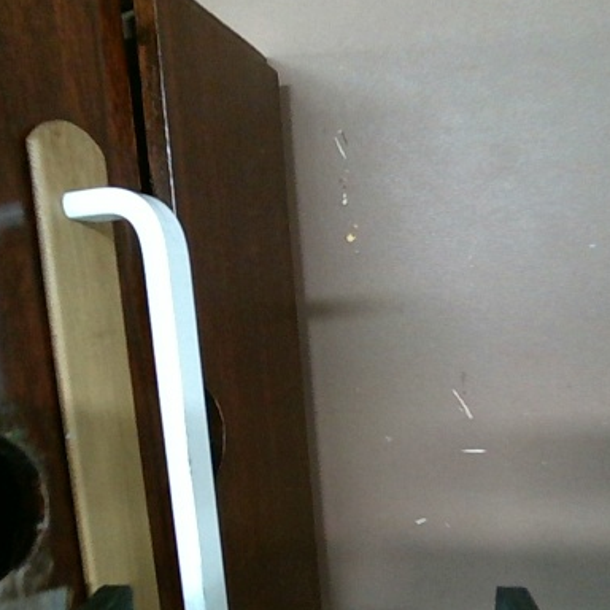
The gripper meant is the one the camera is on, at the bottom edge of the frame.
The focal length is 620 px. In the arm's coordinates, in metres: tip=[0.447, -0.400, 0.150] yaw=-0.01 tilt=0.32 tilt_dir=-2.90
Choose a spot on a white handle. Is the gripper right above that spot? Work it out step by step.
White handle: pixel (183, 458)
Where the gripper would land: (429, 442)
Error right in the picture ≈ -0.038 m
Error up in the picture ≈ 0.037 m, ignoring height (the point only appears below the landing spot because of the viewpoint)
Picture right, in the arm's axes = (cos(yaw), sin(yaw)) = (cos(-0.01), sin(-0.01)) = (1.000, -0.010)
Picture up, in the arm's axes = (-sin(yaw), cos(yaw)) = (0.010, 1.000)
Move = error right · picture right + error up · picture up = -0.038 · (1.000, -0.010) + 0.037 · (0.010, 1.000) = (-0.038, 0.037) m
Goal = tip + move = (0.447, -0.400) + (-0.038, 0.037) = (0.409, -0.363) m
Length of the move = √((-0.038)² + 0.037²) = 0.053 m
Lined up (within 0.02 m)? 0.053 ≥ 0.02, so no
